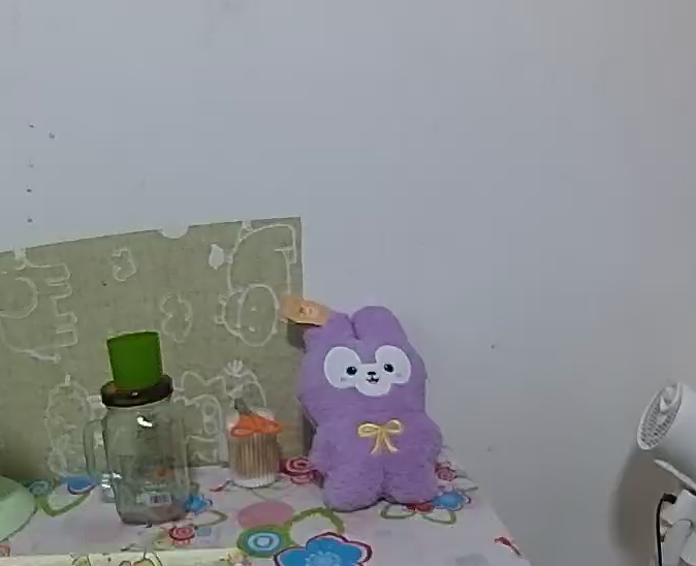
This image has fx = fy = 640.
sensor-to-surface at <17, 62> distance:
63.5 centimetres
3D distance between the surface at <89, 167> and the surface at <298, 454>:
42.0 centimetres
further back: the surface at <449, 531> or the surface at <213, 27>:
The surface at <213, 27>
the surface at <213, 27> to the surface at <234, 490> straight line:
52.0 centimetres
the surface at <154, 338> observed depth:
58.5 centimetres
range to the surface at <298, 454>:
74.7 centimetres
